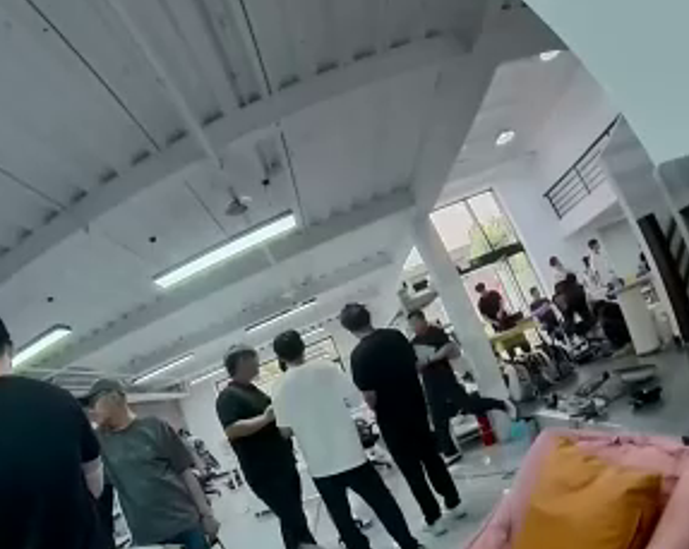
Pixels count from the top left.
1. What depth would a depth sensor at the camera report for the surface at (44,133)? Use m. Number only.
1.46
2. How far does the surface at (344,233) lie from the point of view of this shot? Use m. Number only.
4.03
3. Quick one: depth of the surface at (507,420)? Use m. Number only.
3.68
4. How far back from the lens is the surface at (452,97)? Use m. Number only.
2.73
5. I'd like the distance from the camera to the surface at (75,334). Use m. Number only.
3.49
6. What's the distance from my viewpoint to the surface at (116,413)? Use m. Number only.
1.36
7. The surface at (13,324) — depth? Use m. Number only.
2.57
